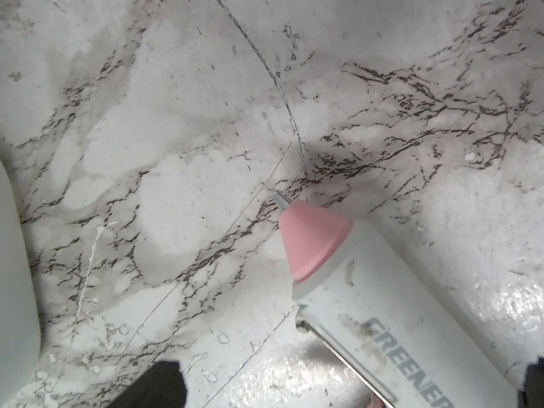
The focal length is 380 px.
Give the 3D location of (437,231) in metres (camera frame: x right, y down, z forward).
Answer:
(0.075, 0.012, 0.159)

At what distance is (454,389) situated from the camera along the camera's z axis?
13.2 cm

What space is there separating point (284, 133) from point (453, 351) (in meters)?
0.110

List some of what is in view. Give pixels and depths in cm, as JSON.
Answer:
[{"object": "pink-nosed gun", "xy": [388, 300], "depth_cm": 13.4}]

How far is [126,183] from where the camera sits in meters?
0.202

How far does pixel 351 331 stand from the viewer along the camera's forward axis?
13.7 cm

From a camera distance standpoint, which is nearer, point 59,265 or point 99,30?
point 99,30

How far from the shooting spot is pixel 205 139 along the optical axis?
0.604 feet

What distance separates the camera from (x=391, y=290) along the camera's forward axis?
135mm

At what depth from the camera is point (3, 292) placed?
0.209 meters

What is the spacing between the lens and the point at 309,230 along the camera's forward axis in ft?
0.482

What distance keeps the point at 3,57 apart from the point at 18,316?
11.6 centimetres

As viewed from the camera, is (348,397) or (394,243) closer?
(394,243)

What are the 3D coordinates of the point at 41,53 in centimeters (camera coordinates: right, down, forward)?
(-10.5, -6.7, 20.0)

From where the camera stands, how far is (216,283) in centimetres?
19.9

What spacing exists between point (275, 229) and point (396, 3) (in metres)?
0.109

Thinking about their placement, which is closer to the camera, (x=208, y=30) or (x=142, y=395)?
(x=142, y=395)

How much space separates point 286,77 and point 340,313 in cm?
9.6
